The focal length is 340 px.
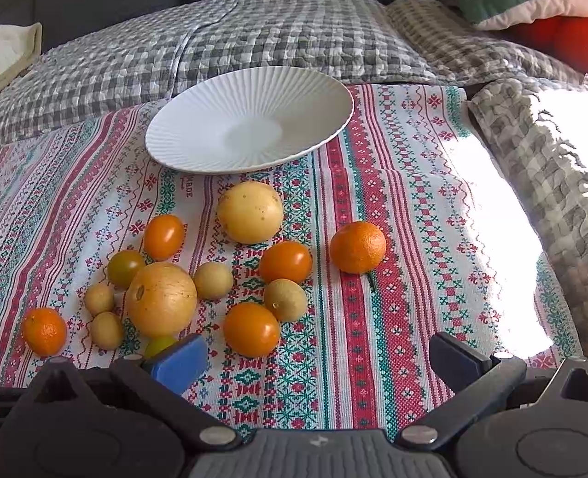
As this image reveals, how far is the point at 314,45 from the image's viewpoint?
411mm

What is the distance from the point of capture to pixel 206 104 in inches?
14.71

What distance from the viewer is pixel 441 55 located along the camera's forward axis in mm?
416

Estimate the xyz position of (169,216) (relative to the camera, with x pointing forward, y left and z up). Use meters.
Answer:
(0.264, 0.100, 0.019)

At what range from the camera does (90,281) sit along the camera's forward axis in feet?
0.833

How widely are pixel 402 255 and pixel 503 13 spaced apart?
17.25 inches

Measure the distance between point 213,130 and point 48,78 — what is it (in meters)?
0.454

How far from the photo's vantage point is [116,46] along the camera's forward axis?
1.687 feet

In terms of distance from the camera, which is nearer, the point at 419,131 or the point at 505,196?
the point at 505,196

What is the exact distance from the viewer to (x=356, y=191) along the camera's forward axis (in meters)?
0.283

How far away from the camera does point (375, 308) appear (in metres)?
0.217

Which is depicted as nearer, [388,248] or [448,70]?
[388,248]

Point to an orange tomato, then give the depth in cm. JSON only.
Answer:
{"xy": [252, 329], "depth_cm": 19.5}

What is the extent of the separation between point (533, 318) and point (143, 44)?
2.048ft

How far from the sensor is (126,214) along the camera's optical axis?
0.303 meters

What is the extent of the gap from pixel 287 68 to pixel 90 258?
305 mm

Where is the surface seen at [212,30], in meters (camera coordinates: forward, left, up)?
(0.482, 0.139, 0.346)

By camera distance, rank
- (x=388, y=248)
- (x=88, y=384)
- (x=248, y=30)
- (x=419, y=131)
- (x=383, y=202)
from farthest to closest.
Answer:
(x=248, y=30) → (x=419, y=131) → (x=383, y=202) → (x=388, y=248) → (x=88, y=384)
